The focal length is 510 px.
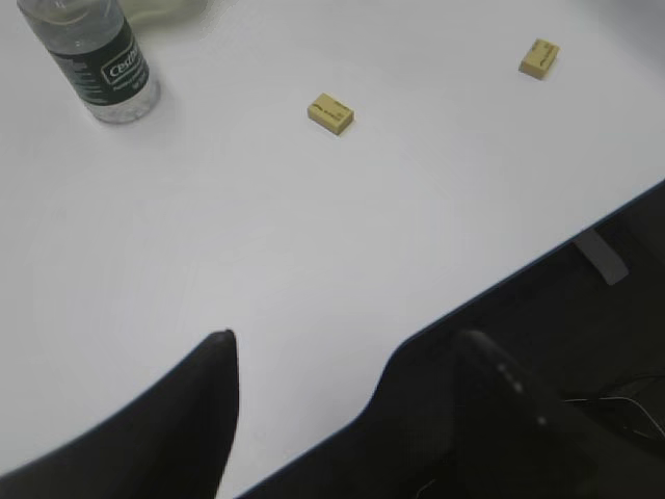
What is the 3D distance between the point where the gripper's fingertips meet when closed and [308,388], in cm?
20.5

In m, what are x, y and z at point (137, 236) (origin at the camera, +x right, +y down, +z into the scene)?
(-0.139, 0.004, 0.365)

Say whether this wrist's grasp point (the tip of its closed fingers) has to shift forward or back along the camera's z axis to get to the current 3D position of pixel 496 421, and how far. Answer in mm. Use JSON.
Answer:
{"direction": "back", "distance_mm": 28}

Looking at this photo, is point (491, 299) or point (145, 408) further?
point (491, 299)

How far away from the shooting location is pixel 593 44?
44.5cm

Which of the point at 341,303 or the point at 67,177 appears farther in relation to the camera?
the point at 67,177

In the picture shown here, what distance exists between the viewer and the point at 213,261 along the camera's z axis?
0.35 m

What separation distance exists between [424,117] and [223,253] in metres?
0.19

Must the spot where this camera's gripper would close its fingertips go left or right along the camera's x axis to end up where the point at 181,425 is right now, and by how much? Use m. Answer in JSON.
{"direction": "left", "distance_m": 0.027}

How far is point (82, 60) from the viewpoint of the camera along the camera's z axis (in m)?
0.35

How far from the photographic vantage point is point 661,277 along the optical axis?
109.8cm

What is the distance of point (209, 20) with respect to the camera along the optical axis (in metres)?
0.47

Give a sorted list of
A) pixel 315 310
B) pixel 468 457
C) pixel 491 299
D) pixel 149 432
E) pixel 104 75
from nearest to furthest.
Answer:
pixel 149 432
pixel 468 457
pixel 315 310
pixel 104 75
pixel 491 299

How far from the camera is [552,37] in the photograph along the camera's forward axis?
45.0cm

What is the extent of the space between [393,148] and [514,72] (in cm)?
13.1

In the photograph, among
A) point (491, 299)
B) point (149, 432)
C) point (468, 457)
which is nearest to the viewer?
point (149, 432)

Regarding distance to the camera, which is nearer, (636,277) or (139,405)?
(139,405)

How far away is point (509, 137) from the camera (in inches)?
15.78

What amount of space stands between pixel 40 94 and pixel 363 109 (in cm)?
26.8

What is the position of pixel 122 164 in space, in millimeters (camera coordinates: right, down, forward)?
(-161, -51, 394)

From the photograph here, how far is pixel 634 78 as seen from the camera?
0.43 meters

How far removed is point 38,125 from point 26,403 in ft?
0.72

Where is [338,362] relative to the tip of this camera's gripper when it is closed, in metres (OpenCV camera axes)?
(0.001, 0.047, 0.202)

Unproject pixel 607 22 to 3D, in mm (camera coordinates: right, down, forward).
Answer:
(244, -185, 458)

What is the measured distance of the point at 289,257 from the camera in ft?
1.17

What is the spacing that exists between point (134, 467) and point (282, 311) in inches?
10.68

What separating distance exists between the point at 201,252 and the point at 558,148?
0.28 meters
